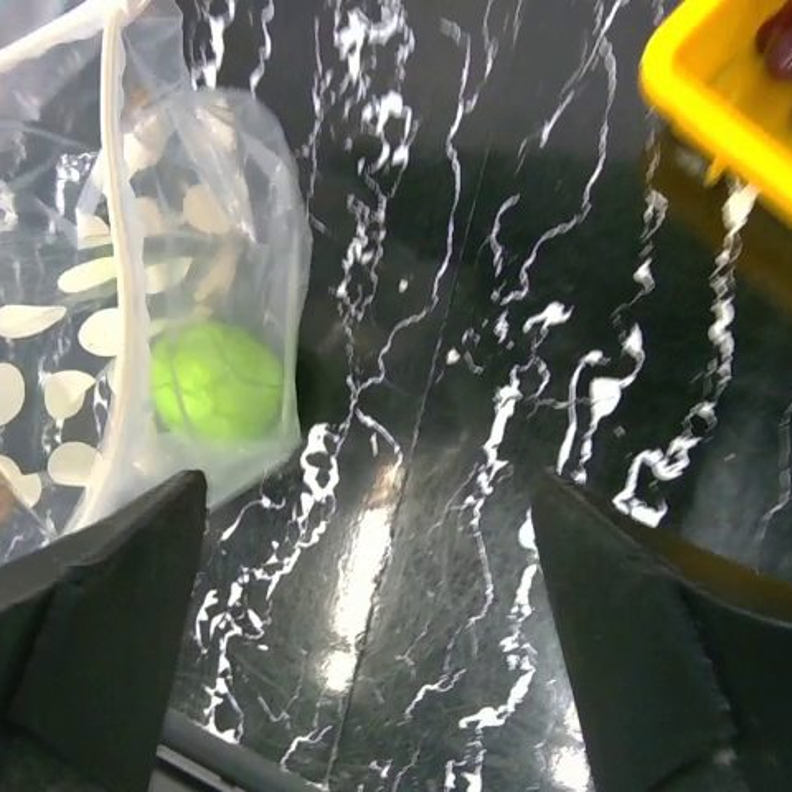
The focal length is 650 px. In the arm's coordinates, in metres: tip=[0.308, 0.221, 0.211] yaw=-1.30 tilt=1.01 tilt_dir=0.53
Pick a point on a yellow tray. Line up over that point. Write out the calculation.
Yellow tray: pixel (740, 141)
Going straight down, the gripper lands at: (519, 472)
Offset right in the image ~ 0.098 m
Offset up in the image ~ 0.126 m
Image right, in the arm's axes = (cos(yaw), sin(yaw)) = (cos(-1.30), sin(-1.30)) = (0.267, -0.964)
Image up, in the arm's axes = (-sin(yaw), cos(yaw)) = (0.964, 0.267)
Move = offset right * image right + offset up * image up = 0.098 * (0.267, -0.964) + 0.126 * (0.964, 0.267) = (0.148, -0.061) m
Goal = tip + move = (0.308, 0.221) + (0.148, -0.061) = (0.456, 0.160) m
Distance to move = sqrt(0.148**2 + (-0.061)**2) = 0.160 m
Lined up before moving (within 0.02 m)? 0.160 >= 0.02, so no
